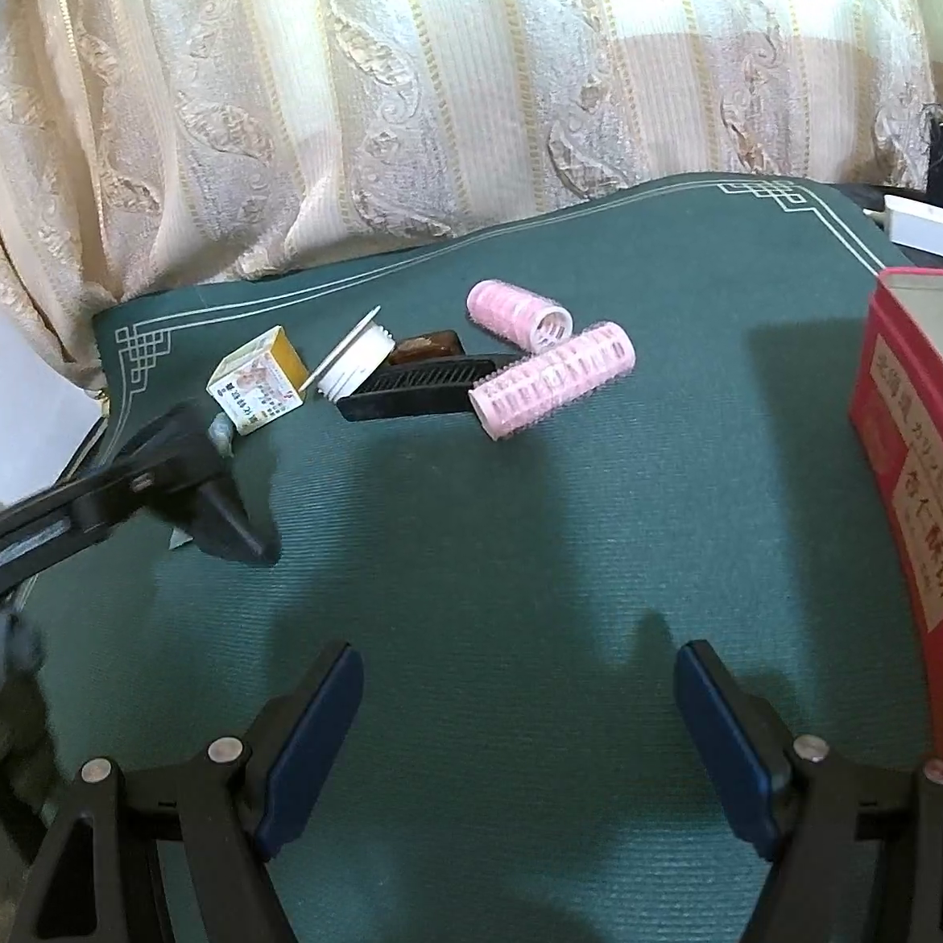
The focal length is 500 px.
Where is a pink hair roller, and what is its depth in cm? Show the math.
Position in the image: (533, 387)
Edge pixels: (541, 353), (566, 403)
Size in pixels = √((566 - 541)² + (403 - 353)²) = 56 px
Real size ≈ 2.3 cm
Depth = focal length × real size / size in pixels = 500 × 2.3 / 56 = 20.5 cm
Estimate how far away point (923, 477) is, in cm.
10.3
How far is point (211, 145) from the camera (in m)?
0.27
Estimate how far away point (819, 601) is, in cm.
12.5
